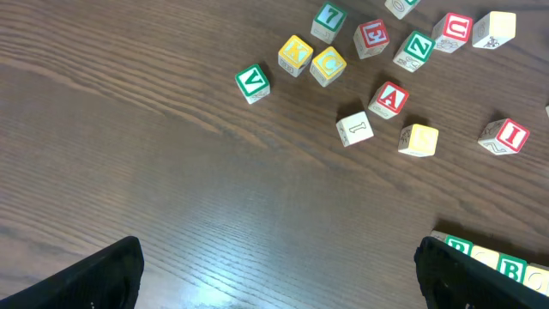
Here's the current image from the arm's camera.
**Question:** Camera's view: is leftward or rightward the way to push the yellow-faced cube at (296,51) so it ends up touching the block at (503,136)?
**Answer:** rightward

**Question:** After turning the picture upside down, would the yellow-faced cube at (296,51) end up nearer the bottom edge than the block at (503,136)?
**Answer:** yes

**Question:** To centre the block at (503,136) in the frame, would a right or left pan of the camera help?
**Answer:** right

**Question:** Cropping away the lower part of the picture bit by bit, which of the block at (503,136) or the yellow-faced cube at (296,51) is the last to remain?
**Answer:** the yellow-faced cube

